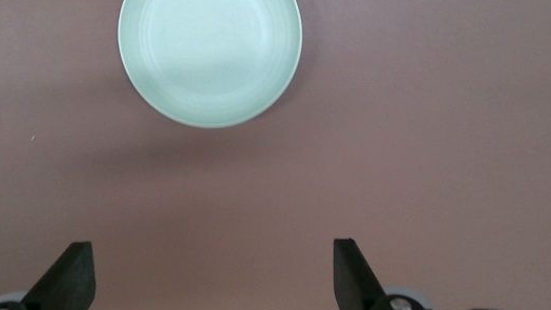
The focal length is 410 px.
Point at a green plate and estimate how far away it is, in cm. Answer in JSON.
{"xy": [209, 28], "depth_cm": 51.6}
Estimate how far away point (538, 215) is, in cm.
53.9
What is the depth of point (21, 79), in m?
0.54
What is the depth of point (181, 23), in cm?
51.6
